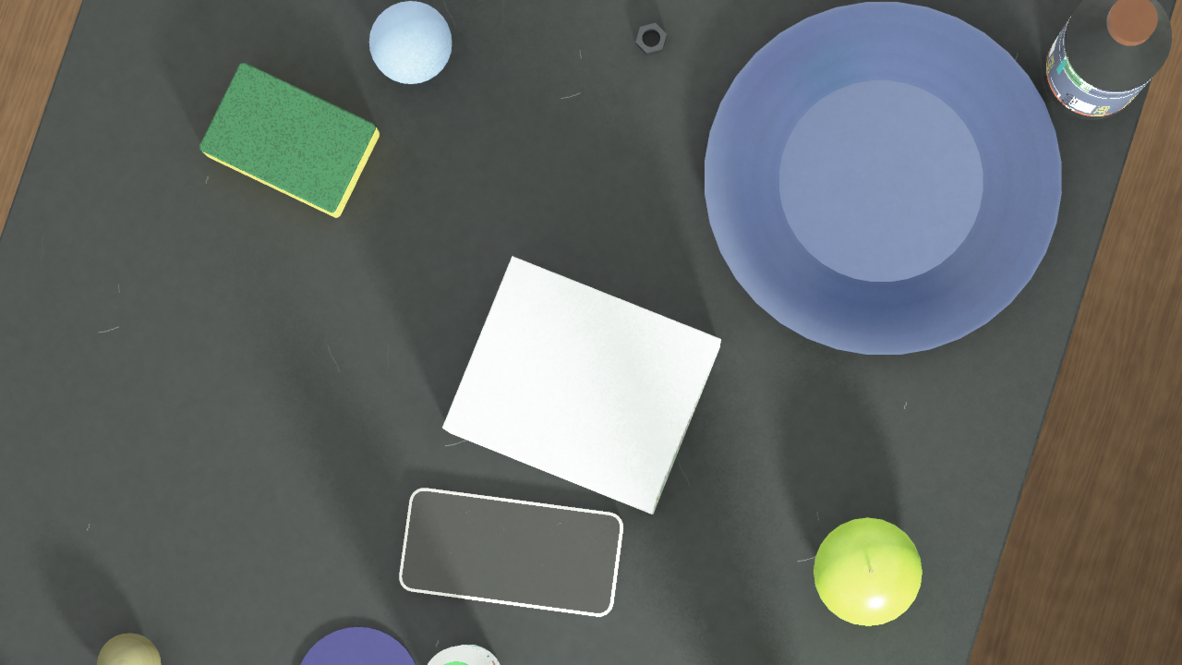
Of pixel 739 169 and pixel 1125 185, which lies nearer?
pixel 739 169

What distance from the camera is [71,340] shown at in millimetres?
1969

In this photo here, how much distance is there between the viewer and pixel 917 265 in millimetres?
1950

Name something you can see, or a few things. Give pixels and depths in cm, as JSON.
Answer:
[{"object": "phone", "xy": [511, 551], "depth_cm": 193.7}, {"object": "sponge", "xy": [289, 139], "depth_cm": 194.5}]

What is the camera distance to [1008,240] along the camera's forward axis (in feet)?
6.367

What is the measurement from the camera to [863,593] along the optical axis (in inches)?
73.63

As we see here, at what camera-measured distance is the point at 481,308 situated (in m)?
1.961

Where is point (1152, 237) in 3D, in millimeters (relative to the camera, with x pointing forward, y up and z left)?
(2740, 91, -542)

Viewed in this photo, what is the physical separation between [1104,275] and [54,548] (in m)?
1.184

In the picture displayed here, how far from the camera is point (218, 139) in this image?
1947 mm

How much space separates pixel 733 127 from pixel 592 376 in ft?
0.673

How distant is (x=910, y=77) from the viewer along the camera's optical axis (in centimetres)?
196.0

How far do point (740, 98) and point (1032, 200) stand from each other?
0.212m

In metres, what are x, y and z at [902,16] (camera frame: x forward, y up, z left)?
(1.952, 0.217, -0.214)

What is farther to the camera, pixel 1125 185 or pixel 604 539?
pixel 1125 185

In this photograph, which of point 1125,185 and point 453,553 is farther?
point 1125,185

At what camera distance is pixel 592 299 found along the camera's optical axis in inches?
74.51

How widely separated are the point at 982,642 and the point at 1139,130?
51.7cm
